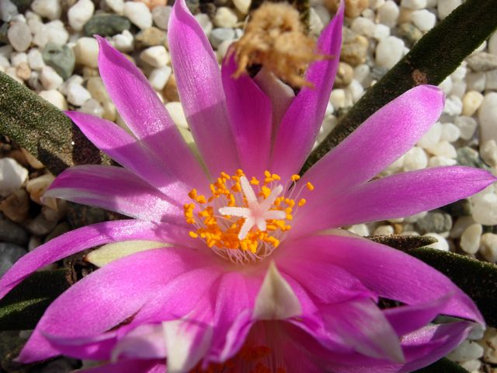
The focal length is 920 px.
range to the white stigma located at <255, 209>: 0.10 meters
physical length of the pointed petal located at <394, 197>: 0.02 meters
